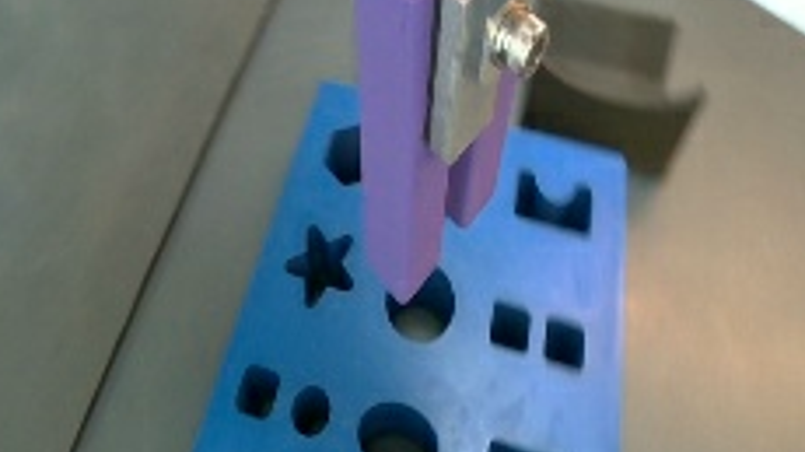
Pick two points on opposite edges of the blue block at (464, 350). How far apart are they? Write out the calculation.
Actual span ≈ 22.4 cm
Opposite edges: (255, 281), (620, 403)
Span in the image = √((620 - 255)² + (403 - 281)²) = 385 px
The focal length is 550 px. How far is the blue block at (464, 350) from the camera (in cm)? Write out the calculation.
Depth = focal length · actual span / span in the image = 550 · 22.4 / 385 = 32.0 cm
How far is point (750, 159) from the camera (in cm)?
43.9
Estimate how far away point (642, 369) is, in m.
0.368
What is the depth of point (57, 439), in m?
0.341
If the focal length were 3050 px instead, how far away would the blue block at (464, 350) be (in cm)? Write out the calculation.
Depth = focal length · actual span / span in the image = 3050 · 22.4 / 385 = 177.5 cm
